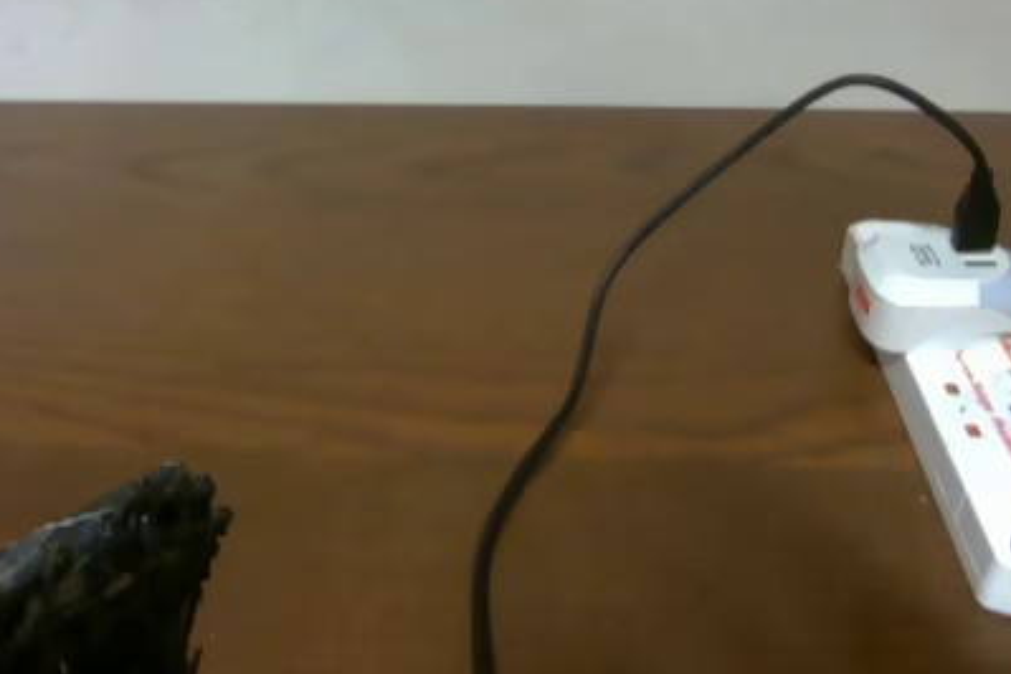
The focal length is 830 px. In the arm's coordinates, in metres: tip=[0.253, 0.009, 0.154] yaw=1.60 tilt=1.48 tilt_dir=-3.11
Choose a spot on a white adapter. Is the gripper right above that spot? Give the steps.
White adapter: pixel (941, 302)
Going straight down, the gripper lands: below the image
Offset right in the image: about 0.126 m
Offset up in the image: about 0.195 m
Image right, in the arm's axes = (cos(yaw), sin(yaw)) = (cos(1.60), sin(1.60)) = (-0.029, 1.000)
Image up, in the arm's axes = (-sin(yaw), cos(yaw)) = (-1.000, -0.029)
Move = offset right * image right + offset up * image up = 0.126 * (-0.029, 1.000) + 0.195 * (-1.000, -0.029) = (-0.199, 0.120) m
New position = tip + move = (0.253, 0.009) + (-0.199, 0.120) = (0.054, 0.129) m
Distance to move = sqrt((-0.199)^2 + 0.120^2) = 0.232 m
Lined up (within 0.02 m)? 0.232 >= 0.02, so no
